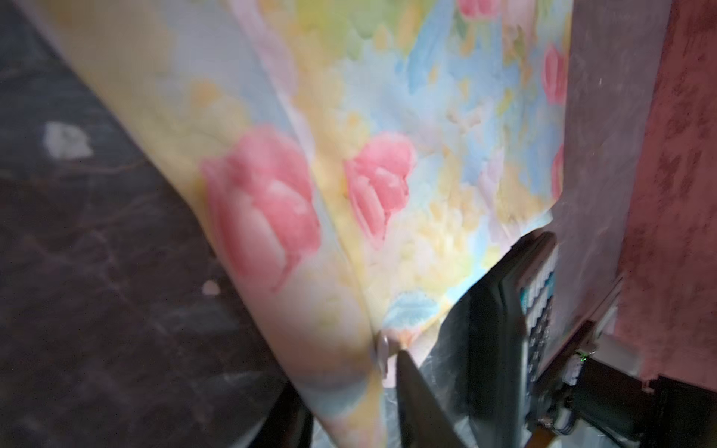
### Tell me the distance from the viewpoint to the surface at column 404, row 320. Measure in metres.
Approx. 0.095 m.

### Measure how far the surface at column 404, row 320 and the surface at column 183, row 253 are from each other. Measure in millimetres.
Approx. 75 mm.

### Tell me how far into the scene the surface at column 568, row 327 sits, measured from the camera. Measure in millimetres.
Approx. 326 mm.

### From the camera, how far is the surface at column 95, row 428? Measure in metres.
Approx. 0.063 m.

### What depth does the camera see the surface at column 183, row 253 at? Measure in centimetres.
Approx. 6.8 cm.

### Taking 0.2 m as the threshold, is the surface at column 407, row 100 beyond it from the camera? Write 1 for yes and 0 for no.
0

